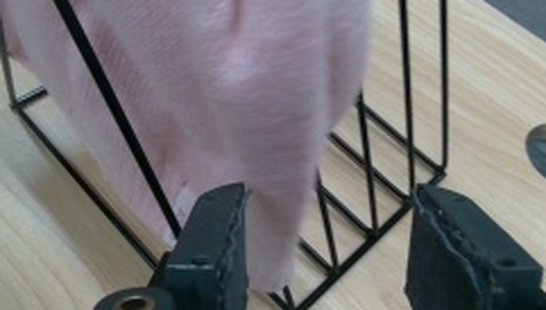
(1) Which would the camera see as farther away: the spot at pixel [198, 261] or the spot at pixel [89, 240]?
Solution: the spot at pixel [89, 240]
(2) Say how far the spot at pixel [23, 159] is from the spot at pixel [429, 105]. Measure in m.
Solution: 0.238 metres
(3) Compute the depth of the spot at pixel [372, 220] in camera coordinates. Measure in m.
Solution: 0.249 metres
(4) From this vantage point, how far off is the spot at pixel [41, 200]? Measure in m.
Solution: 0.250 metres
(5) Depth reading at the spot at pixel [381, 87]? Measure in m.
Solution: 0.317 metres
